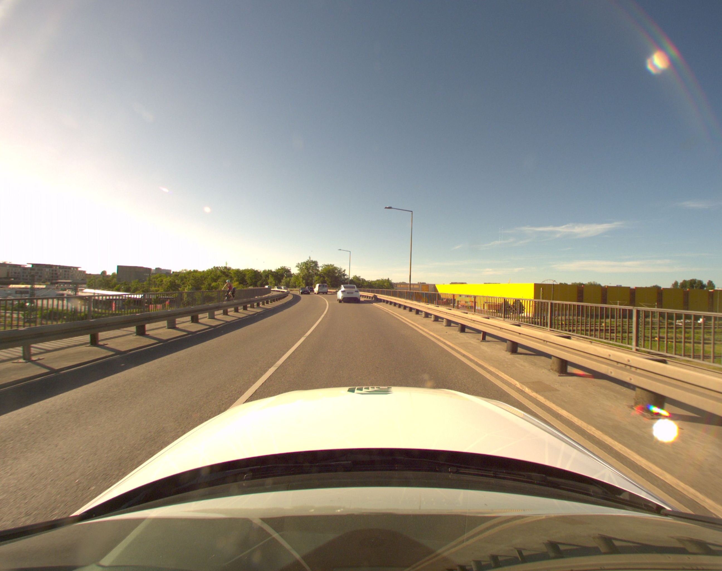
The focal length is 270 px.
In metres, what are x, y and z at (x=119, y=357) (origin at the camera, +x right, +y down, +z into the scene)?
(-5.43, 1.60, 5.96)

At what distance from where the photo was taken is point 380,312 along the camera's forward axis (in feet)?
50.2

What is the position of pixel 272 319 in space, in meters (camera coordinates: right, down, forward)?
(-4.39, 1.65, 12.72)

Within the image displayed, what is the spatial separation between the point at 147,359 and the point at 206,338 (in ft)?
7.56

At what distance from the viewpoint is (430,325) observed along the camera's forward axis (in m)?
9.70

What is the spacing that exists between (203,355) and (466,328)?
748 cm

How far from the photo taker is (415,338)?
7664mm

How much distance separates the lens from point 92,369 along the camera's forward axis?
16.7ft

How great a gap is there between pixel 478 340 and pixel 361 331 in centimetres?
371

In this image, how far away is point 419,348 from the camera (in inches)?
257

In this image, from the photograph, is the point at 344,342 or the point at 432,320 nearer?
the point at 344,342

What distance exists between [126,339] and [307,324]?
535 centimetres

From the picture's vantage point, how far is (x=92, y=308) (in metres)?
9.26

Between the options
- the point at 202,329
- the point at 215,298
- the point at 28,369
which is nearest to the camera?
the point at 28,369

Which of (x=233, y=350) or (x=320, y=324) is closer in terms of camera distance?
(x=233, y=350)

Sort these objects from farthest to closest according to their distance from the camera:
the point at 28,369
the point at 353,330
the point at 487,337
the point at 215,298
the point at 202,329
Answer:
the point at 215,298
the point at 202,329
the point at 353,330
the point at 487,337
the point at 28,369

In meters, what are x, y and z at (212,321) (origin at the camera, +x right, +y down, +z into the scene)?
(-6.40, 1.53, 11.24)

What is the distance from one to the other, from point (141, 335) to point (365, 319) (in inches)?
306

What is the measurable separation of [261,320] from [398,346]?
25.0ft

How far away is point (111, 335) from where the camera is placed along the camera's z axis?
304 inches

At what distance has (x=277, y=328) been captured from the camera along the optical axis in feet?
32.5

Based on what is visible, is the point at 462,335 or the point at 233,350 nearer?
the point at 233,350

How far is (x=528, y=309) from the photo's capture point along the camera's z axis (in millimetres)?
9311
